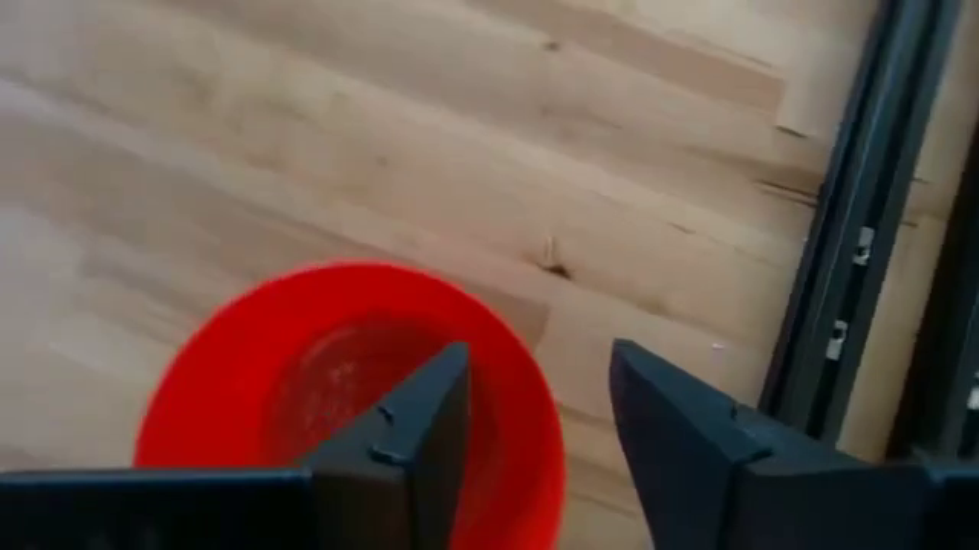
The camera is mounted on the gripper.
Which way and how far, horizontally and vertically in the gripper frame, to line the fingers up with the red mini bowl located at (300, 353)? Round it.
left 8cm, down 3cm
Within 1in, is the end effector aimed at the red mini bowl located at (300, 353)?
no
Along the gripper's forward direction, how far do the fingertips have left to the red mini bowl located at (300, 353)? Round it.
5cm
